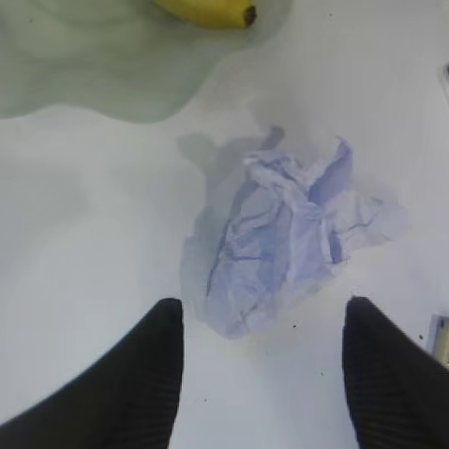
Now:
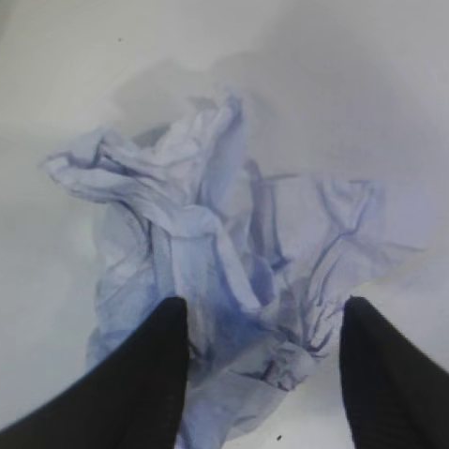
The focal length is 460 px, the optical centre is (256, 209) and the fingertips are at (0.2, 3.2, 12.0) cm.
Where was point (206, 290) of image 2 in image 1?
[306, 246]
